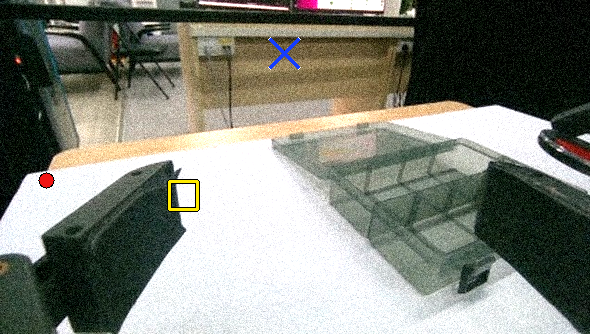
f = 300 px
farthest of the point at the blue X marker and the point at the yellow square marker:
The point at the blue X marker
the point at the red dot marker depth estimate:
326mm
